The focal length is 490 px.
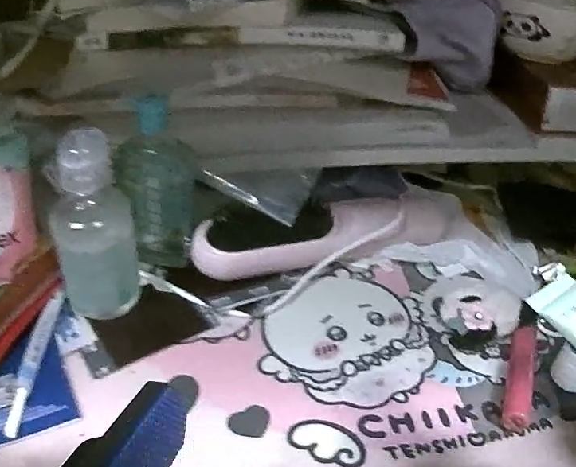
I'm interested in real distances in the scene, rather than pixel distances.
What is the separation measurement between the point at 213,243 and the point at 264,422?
4.65 inches

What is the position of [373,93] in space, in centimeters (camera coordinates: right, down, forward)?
(6.1, -10.4, 35.0)

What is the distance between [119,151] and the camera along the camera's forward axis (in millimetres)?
288

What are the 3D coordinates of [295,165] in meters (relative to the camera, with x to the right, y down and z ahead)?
(0.004, -0.046, 0.331)

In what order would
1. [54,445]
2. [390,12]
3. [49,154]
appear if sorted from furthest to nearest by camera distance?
[390,12] → [49,154] → [54,445]

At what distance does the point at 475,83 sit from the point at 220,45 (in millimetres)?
225

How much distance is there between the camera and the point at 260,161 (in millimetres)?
329

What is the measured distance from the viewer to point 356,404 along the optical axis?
25.5 cm

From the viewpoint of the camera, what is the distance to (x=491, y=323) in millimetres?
274

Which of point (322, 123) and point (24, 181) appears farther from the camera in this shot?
point (322, 123)

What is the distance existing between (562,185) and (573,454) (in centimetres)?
27.9

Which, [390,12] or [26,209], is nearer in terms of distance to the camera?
[26,209]

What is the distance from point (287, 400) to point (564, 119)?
0.321 m

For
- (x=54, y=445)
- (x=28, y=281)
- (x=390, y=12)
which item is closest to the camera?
(x=54, y=445)

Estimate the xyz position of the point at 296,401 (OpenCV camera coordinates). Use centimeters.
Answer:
(0.3, 9.0, 25.4)

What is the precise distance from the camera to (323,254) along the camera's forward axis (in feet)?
1.081

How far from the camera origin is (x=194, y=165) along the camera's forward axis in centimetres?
31.3

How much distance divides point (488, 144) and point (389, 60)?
11.3 centimetres

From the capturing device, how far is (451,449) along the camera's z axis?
232mm

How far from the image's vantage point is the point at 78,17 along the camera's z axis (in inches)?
14.00

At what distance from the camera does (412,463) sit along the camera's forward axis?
0.225 meters

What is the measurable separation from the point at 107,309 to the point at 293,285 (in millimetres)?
123
